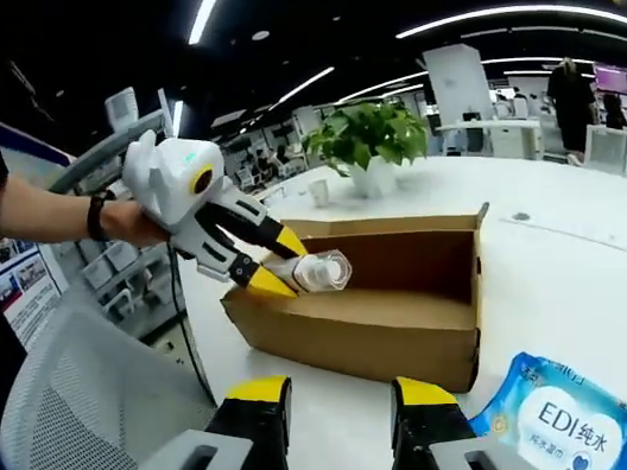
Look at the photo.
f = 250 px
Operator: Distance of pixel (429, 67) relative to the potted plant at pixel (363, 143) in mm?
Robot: About 5428 mm.
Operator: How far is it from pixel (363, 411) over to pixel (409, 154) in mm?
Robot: About 688 mm, straight-line.
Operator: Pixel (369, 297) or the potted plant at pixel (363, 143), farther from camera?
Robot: The potted plant at pixel (363, 143), I'd say.
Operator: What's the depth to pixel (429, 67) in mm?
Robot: Roughly 4150 mm from the viewpoint.
